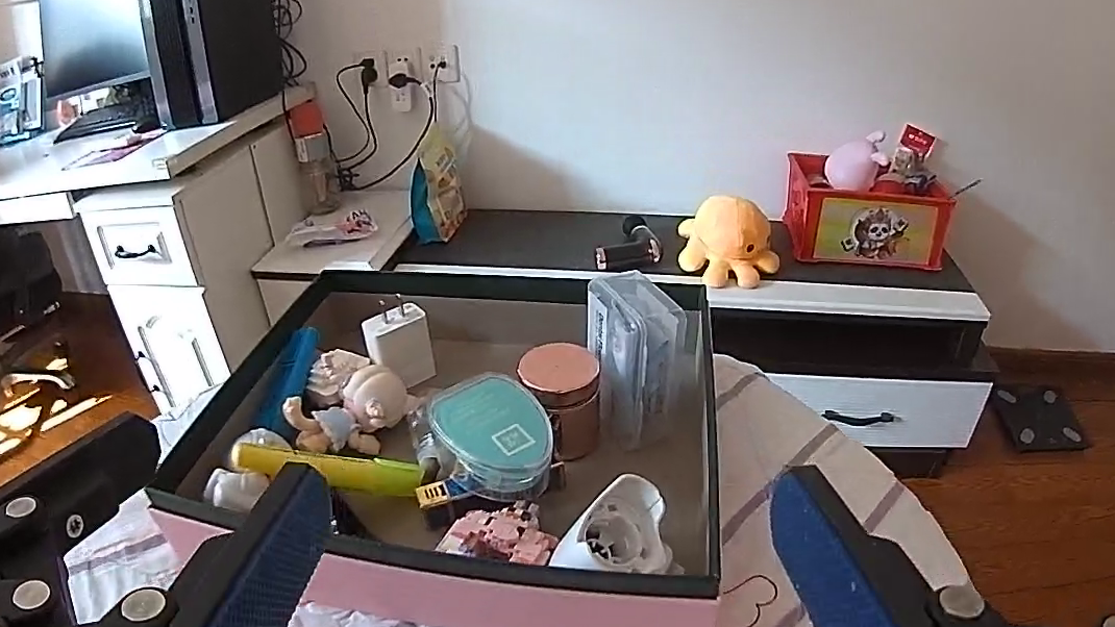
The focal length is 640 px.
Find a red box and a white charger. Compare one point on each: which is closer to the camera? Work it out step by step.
Red box: at (880, 227), depth ≈ 114.3 cm
White charger: at (399, 335), depth ≈ 40.5 cm
Comparison: 40.5 < 114.3
Closer to the camera: white charger
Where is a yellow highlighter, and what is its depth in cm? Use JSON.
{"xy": [347, 472], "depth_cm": 31.2}
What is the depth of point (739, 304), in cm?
109.2
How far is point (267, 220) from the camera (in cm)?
128.7
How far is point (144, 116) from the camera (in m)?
1.267
